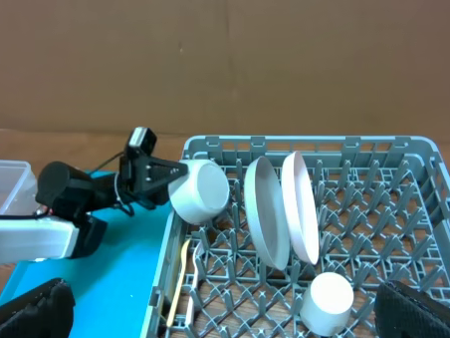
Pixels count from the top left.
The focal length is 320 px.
Suppose the cup gets bumped leftward in the photo. Does that move it toward the centre?
yes

Splitting the photo down the middle, which half would be wrong to throw away if the cup is needed, right or left?
right

